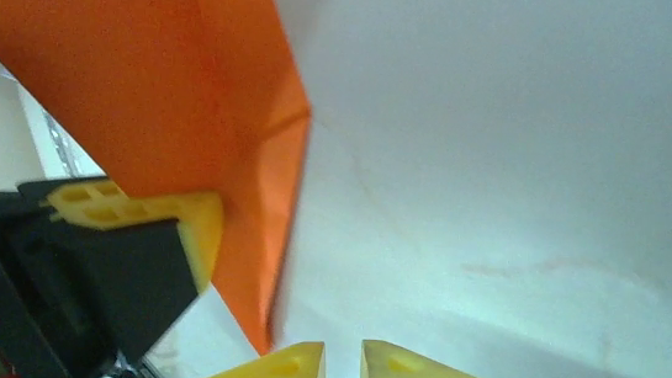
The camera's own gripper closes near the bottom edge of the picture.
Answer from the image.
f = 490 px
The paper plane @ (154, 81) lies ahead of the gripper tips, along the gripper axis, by 10.0 cm.
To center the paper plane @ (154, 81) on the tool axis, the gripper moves 6.7 cm left and 3.1 cm up.
